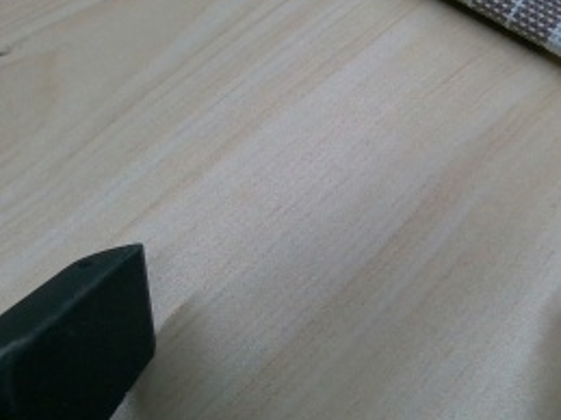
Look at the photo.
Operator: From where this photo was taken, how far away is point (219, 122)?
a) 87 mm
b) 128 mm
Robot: b
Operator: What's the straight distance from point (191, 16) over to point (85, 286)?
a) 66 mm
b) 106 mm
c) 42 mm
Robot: b
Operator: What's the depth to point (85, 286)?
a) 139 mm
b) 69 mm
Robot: b
